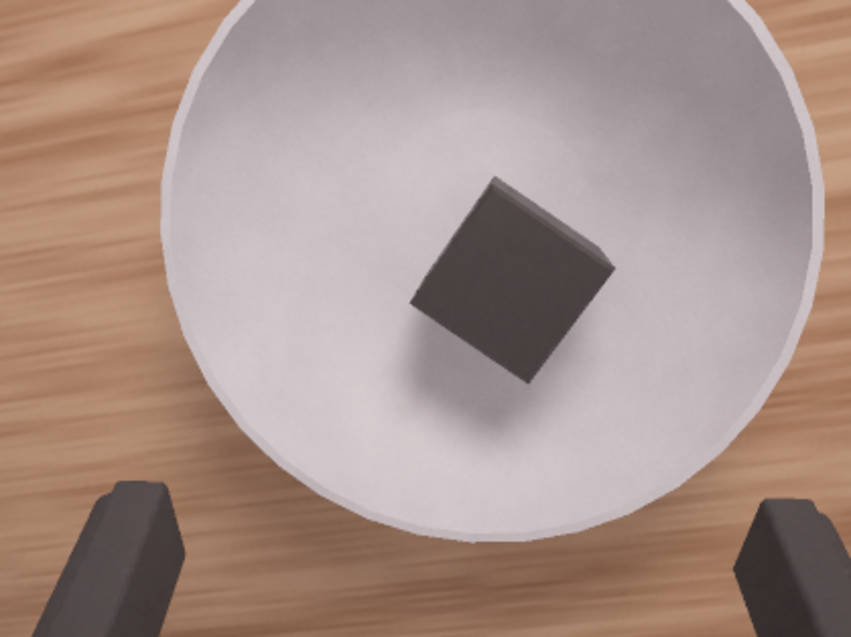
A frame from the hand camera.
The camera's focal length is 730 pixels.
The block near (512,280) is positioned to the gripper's right.
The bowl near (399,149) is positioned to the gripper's left.
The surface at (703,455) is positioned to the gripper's right.
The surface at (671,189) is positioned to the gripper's right.
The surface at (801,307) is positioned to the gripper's right.
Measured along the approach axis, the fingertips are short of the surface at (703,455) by 6.7 centimeters.
